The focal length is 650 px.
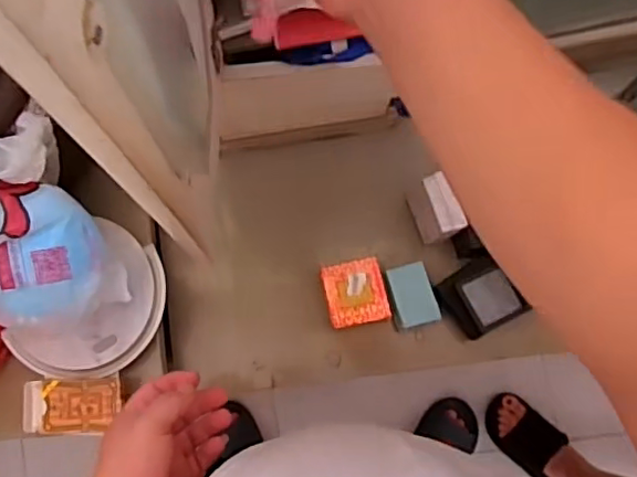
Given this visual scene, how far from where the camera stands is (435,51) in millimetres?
345

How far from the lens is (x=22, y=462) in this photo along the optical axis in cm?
131.9

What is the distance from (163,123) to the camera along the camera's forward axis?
346mm

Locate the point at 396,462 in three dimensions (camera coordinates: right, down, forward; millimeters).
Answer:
(42, 131, 382)

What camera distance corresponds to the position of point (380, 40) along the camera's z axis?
14.36 inches

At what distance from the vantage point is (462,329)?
0.84 metres

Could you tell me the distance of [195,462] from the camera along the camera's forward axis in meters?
0.54

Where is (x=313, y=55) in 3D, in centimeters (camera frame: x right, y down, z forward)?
(-1.1, -18.1, 66.6)

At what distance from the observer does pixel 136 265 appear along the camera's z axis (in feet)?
2.29

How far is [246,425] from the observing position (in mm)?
1367

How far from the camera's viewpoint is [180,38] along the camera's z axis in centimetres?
39.5

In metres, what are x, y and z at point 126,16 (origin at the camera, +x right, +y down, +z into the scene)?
(-0.080, -0.091, 0.264)
